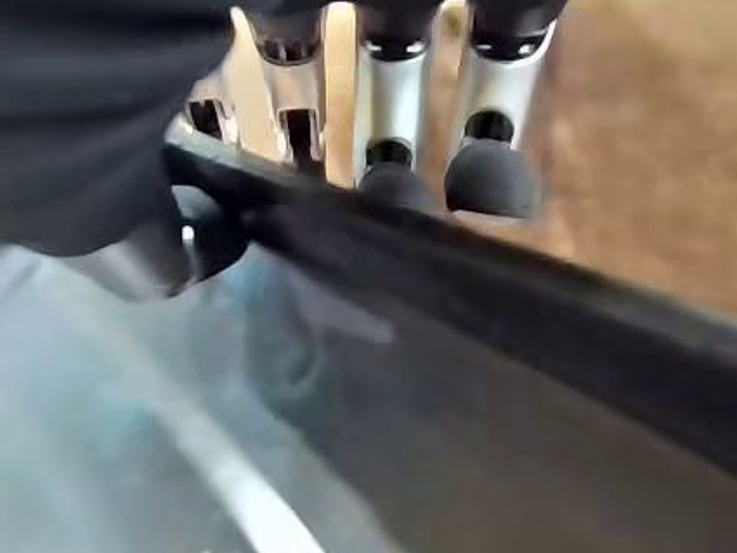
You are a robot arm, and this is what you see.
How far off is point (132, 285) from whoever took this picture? around 117 mm
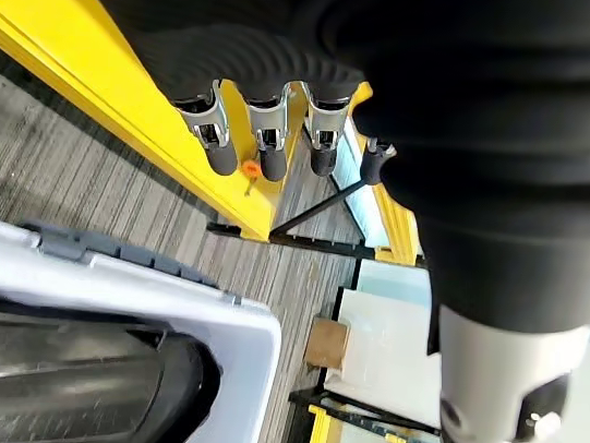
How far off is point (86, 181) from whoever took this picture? around 645 mm
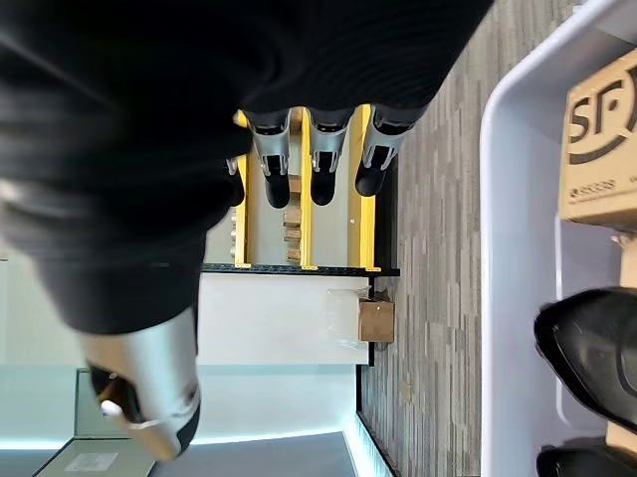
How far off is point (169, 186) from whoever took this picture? around 63 mm
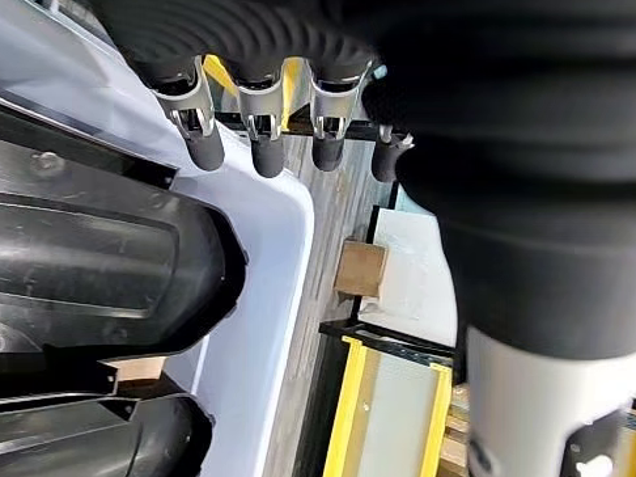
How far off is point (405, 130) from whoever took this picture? around 71 mm
